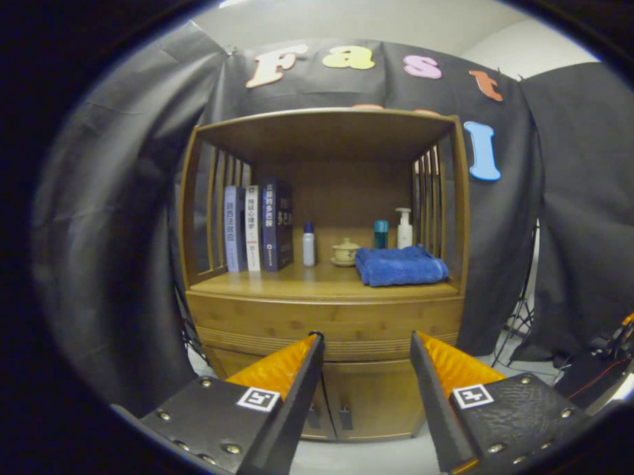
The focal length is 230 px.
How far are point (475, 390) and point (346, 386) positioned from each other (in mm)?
418

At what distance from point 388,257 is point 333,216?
29.8 cm

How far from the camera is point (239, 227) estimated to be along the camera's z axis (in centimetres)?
58.5

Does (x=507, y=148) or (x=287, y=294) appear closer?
(x=287, y=294)

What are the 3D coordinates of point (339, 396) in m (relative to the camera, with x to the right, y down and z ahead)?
(0.023, 0.384, 0.367)

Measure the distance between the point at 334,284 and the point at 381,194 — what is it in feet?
1.308

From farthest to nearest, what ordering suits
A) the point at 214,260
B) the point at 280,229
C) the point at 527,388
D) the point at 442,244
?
the point at 280,229, the point at 214,260, the point at 442,244, the point at 527,388

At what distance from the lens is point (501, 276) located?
733mm

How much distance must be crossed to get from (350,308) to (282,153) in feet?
1.730

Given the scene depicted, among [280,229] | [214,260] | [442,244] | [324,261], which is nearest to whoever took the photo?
[442,244]

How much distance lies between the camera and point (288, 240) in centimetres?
68.6

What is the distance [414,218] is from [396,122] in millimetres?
343

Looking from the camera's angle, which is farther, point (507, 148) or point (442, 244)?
point (507, 148)

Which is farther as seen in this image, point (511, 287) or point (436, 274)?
point (511, 287)

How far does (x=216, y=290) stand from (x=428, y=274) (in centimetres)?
41.3

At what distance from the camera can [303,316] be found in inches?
14.21

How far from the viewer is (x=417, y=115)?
35.6 centimetres

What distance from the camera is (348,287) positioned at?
0.416m

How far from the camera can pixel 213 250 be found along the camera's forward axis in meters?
0.526

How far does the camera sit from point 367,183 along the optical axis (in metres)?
0.694

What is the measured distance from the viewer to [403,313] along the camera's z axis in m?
0.341

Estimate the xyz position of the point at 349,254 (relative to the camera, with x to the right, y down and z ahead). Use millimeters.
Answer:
(87, 51, 599)

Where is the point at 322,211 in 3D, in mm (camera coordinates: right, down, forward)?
(17, -93, 718)
